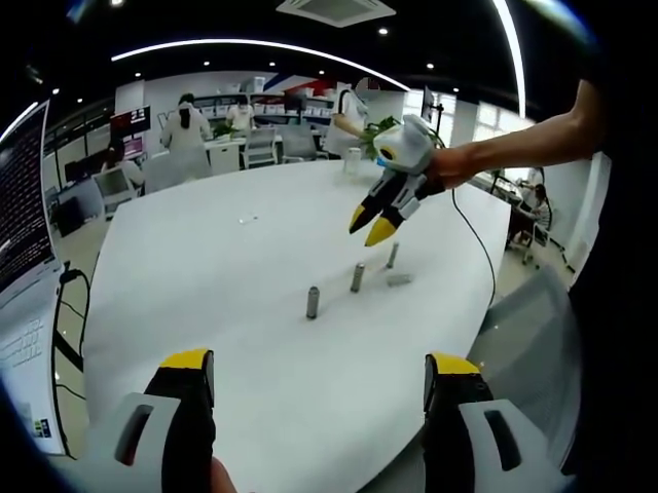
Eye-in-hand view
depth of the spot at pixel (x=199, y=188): 31.6 inches
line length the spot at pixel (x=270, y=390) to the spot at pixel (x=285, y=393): 0.7 inches
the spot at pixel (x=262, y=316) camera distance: 12.4 inches
